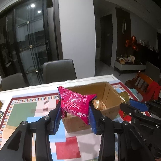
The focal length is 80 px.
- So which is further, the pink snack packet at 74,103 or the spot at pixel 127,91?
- The spot at pixel 127,91.
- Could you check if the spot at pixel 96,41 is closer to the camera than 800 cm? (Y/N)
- Y.
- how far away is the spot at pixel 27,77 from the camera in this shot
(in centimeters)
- 138.0 cm.
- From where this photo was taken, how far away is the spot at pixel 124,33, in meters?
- 1.805 m.
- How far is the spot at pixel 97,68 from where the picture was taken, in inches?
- 103.7 in.
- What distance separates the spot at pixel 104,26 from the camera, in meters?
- 2.448 m.
